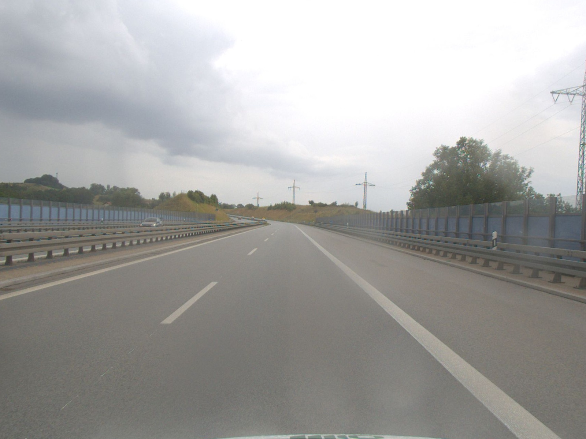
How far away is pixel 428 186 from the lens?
48505 millimetres

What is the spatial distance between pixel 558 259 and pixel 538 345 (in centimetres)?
745

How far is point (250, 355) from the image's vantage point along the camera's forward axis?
675cm

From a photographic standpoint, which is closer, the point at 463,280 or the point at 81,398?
the point at 81,398

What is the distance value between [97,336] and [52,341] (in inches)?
21.6

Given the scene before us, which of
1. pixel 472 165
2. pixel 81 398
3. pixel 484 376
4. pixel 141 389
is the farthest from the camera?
pixel 472 165

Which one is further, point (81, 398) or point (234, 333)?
point (234, 333)

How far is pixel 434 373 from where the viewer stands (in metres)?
6.05

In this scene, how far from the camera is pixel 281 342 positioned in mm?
7441

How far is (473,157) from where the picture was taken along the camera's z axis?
48.1 meters

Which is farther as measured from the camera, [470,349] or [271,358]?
[470,349]

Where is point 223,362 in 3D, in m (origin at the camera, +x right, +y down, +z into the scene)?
(-0.75, 1.47, 6.42)

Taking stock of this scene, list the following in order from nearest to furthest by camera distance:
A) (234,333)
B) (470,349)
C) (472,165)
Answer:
(470,349) < (234,333) < (472,165)

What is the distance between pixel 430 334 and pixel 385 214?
138ft

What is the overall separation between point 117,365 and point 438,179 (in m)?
38.9

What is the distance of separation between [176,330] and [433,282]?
27.8ft

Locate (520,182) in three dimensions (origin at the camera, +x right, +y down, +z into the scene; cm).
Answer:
(1651, -254, 4255)

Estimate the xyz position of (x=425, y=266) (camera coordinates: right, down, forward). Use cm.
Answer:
(456, 155, 2020)

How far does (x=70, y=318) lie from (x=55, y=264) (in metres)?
8.66

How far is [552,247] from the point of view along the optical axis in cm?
1748

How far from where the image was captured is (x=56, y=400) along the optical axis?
4996 millimetres

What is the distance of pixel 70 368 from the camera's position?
6.06 metres

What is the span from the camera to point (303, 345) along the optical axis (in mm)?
7280
